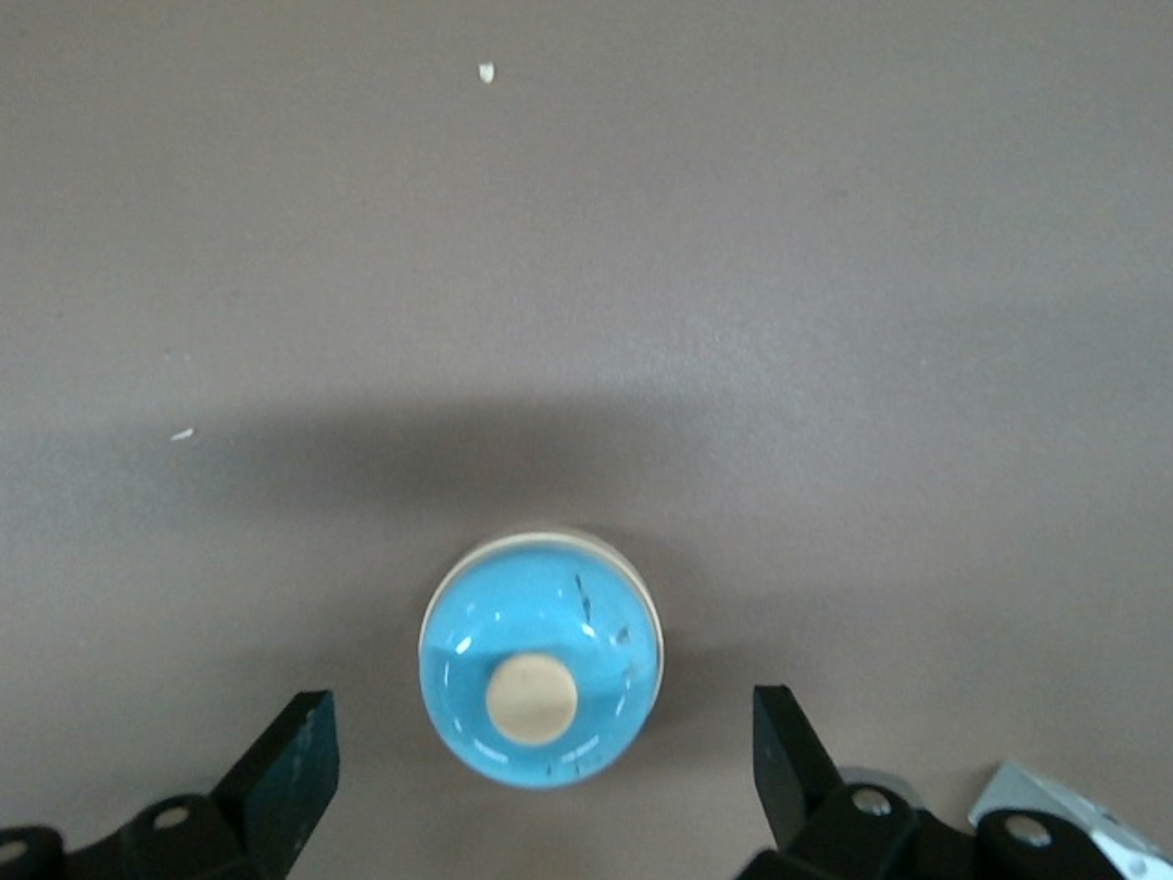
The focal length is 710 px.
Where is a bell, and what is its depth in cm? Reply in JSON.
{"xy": [543, 659], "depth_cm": 15.9}
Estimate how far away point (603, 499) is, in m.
0.193
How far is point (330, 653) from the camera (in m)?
0.194
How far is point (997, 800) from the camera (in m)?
0.190
